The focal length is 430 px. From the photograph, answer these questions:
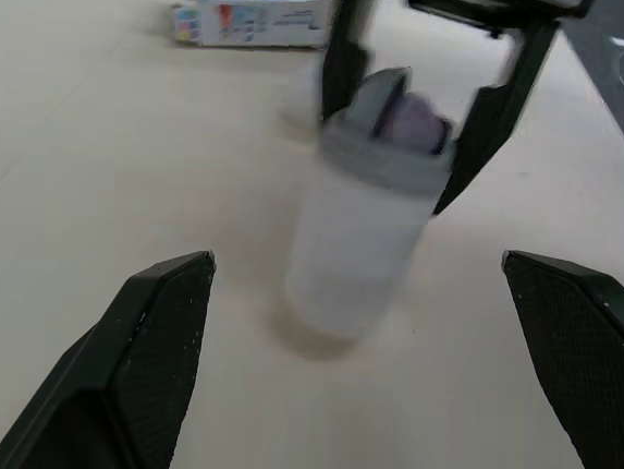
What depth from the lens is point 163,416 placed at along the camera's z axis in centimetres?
7.0

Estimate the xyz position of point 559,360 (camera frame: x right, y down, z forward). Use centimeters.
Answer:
(4.6, 2.3, 7.7)

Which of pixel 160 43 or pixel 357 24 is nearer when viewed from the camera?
pixel 357 24

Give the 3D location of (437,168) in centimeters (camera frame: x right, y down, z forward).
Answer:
(4.2, -2.2, 14.1)

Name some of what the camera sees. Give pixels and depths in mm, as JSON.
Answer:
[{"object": "soap pack", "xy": [256, 11], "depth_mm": 293}]

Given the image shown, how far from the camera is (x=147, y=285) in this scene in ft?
0.240

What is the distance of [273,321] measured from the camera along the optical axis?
183mm

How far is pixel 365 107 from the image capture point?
0.146 metres

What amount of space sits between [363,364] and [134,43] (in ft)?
0.894

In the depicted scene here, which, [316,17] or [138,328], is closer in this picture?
[138,328]

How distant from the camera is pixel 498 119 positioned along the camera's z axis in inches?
5.50

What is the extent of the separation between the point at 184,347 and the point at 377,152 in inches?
3.45

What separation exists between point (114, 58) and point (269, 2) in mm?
111

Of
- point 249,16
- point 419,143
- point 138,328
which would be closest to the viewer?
point 138,328

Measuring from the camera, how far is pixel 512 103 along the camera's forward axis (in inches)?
5.43

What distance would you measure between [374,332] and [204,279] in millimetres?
111

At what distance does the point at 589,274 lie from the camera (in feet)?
0.243

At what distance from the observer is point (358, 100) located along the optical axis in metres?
0.149
